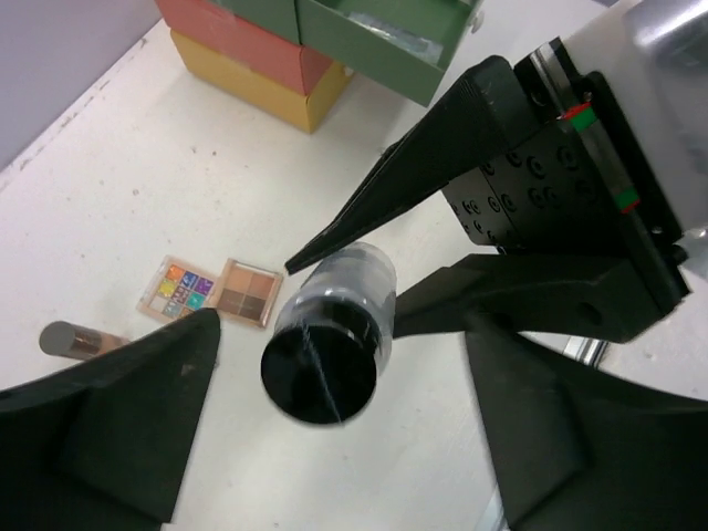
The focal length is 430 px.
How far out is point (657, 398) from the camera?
0.231ft

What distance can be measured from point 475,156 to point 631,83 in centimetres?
3.9

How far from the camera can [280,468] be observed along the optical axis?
0.44 m

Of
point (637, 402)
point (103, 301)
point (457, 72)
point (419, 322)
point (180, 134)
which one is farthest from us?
point (457, 72)

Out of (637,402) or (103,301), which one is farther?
(103,301)

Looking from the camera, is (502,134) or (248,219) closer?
(502,134)

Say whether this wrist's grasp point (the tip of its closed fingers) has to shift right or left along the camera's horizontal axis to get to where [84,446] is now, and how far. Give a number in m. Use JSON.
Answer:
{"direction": "left", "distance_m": 0.043}

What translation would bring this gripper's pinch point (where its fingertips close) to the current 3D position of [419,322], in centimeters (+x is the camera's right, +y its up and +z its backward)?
(2.9, -0.3, -1.4)

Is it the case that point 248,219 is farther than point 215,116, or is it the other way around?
point 215,116

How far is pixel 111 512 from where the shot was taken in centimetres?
8.6

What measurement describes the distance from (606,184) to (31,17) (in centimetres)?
62.5

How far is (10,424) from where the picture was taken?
6.1cm

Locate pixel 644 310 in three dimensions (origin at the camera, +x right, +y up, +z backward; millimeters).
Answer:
(74, -10, -110)

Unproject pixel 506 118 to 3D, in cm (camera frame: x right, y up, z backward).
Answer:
(3.8, 3.8, -10.9)

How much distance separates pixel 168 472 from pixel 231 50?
49.7cm

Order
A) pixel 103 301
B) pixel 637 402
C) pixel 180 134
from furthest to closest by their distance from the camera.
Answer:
pixel 180 134
pixel 103 301
pixel 637 402

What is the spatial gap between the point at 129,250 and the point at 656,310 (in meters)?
0.53

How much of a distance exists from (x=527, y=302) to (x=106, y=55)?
668mm

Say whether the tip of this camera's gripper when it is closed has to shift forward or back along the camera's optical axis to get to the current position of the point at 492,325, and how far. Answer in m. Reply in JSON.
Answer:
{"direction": "back", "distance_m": 0.027}

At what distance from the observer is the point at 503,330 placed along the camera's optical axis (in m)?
0.12

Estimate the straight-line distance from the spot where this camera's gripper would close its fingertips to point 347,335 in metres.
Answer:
0.05

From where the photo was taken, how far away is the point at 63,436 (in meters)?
0.07

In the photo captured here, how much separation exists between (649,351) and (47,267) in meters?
0.70

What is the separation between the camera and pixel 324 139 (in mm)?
566

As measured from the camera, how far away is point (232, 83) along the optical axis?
21.84 inches

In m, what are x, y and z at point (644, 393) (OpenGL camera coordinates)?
(0.051, -0.022, -0.076)

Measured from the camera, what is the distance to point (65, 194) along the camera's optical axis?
1.742 feet
